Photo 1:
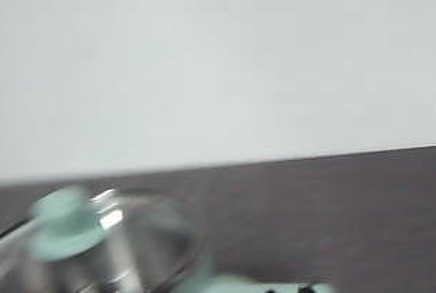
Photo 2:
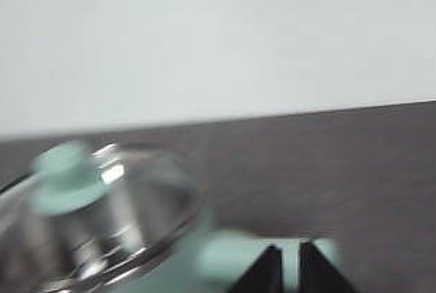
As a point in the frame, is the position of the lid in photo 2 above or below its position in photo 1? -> above
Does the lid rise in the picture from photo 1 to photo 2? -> yes
